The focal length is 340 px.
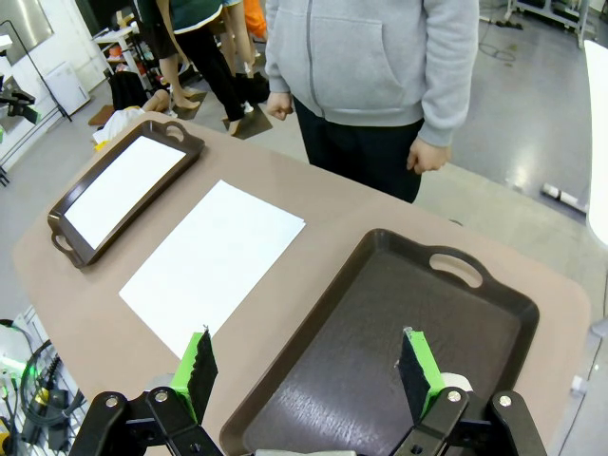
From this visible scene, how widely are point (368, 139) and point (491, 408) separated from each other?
709 millimetres

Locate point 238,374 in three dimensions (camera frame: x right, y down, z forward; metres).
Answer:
(-0.093, 0.192, 0.447)

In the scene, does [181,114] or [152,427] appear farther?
[181,114]

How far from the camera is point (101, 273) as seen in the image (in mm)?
593

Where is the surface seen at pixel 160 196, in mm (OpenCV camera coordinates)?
(-310, -88, 681)

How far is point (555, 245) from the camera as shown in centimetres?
137.6

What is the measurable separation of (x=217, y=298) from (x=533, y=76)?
295.4cm

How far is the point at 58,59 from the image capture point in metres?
2.799

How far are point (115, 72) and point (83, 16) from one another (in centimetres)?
131.5

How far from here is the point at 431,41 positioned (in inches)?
19.21

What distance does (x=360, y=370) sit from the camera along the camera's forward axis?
0.418m

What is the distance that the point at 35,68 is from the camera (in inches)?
101.62

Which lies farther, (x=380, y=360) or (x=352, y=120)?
(x=352, y=120)

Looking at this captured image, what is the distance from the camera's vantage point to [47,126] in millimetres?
3044

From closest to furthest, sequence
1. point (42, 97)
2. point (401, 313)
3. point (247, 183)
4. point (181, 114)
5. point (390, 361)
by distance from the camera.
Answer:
point (390, 361) → point (401, 313) → point (247, 183) → point (181, 114) → point (42, 97)

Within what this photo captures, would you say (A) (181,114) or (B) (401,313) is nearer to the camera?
(B) (401,313)

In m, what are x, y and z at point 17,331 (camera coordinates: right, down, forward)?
(-0.765, 0.248, 0.646)

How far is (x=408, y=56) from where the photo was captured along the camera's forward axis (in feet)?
1.710

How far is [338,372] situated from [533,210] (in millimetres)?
1603

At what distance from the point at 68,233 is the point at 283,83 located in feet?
2.051

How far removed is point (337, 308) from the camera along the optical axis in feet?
1.551

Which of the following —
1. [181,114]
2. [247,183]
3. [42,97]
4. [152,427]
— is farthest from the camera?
[42,97]

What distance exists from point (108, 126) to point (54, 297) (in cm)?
219.4
